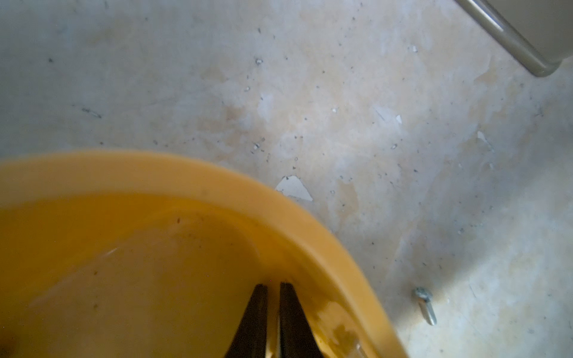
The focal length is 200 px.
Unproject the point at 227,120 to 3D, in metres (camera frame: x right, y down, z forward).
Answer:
(-0.023, -0.023, 0.084)

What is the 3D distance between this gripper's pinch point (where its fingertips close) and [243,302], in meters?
0.020

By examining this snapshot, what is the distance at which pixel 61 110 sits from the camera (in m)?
0.071

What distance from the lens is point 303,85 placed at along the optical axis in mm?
91

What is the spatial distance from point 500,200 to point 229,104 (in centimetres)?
16.2

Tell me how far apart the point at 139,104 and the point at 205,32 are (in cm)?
3.8

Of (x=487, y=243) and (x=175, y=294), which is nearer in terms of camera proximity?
(x=175, y=294)

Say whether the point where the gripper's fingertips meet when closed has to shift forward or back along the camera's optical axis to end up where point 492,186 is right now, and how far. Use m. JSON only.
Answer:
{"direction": "forward", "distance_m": 0.022}

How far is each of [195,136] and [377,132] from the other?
3.36 inches

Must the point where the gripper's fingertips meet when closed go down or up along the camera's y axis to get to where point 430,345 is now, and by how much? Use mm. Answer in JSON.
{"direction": "down", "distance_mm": 35}

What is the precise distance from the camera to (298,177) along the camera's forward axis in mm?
91

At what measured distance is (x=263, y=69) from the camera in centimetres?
8.7

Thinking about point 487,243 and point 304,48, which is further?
point 487,243

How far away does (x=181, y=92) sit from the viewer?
0.262 feet

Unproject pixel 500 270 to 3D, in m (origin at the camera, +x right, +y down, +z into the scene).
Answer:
(0.132, 0.052, 0.120)

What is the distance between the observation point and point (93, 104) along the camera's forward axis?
7.4cm

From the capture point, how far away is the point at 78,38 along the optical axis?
72 millimetres

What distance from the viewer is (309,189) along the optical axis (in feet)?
0.304

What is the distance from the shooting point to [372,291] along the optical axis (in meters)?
0.101

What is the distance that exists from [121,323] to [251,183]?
8.3cm

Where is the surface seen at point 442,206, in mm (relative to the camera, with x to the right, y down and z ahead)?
(88, 14, 110)

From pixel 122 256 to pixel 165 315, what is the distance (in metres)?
0.032

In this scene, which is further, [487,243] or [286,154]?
[487,243]

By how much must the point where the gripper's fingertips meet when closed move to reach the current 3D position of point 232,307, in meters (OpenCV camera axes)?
(-0.024, 0.008, 0.001)

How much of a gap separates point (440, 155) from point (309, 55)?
86 millimetres
